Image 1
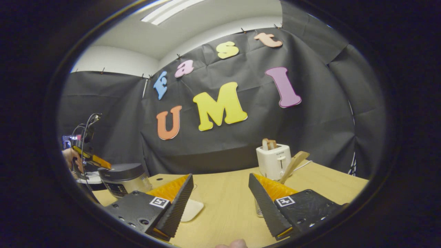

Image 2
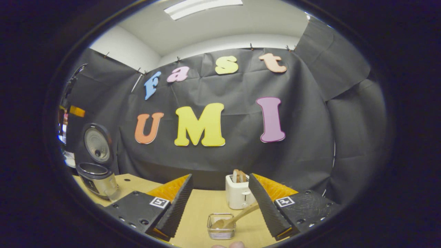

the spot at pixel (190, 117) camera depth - 745 mm
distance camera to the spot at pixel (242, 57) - 783 mm
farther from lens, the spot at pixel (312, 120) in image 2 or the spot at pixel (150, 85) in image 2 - the spot at pixel (150, 85) in image 2
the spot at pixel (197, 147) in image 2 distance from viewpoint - 696 mm
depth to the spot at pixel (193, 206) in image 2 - 440 mm
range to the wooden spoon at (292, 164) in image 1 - 211 mm
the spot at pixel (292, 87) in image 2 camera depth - 597 mm
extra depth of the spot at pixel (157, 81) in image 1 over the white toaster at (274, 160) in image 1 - 639 mm
